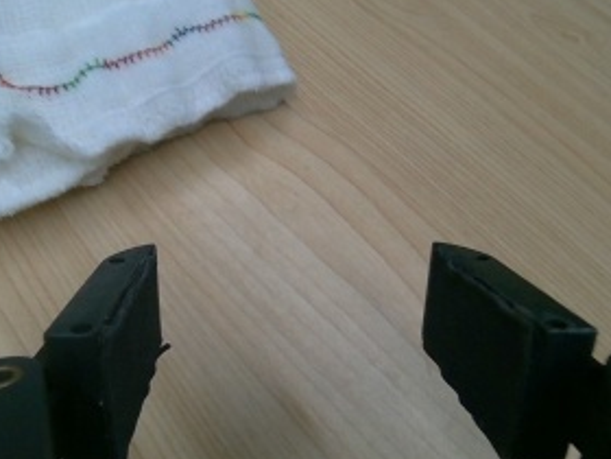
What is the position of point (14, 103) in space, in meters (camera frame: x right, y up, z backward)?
(-0.088, 0.038, -0.135)

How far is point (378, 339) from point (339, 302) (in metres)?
0.017

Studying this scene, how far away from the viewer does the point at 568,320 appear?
72 mm

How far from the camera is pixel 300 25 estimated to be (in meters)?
0.222

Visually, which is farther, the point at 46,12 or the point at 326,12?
the point at 326,12

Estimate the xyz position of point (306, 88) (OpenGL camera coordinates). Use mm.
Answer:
(0, 59, -202)

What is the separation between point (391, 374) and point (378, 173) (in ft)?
0.253

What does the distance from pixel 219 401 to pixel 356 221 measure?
0.079 metres

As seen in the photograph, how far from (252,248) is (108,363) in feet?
0.316

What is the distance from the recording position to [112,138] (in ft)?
0.466

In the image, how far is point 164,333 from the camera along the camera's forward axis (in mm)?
136

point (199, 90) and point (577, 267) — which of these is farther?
point (577, 267)

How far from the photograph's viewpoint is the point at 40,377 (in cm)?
5.9

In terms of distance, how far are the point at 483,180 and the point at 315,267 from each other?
0.084m

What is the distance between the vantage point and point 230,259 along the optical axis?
154mm

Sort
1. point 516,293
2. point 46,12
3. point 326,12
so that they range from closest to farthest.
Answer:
point 516,293 → point 46,12 → point 326,12

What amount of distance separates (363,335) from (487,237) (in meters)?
0.067

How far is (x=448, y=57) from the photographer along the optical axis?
9.24 inches

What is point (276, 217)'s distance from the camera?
0.546ft

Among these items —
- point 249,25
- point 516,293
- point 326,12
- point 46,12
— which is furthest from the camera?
point 326,12

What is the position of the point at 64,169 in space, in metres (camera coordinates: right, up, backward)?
(-0.075, 0.019, -0.140)

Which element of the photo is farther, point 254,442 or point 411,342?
point 411,342

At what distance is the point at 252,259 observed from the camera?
156mm
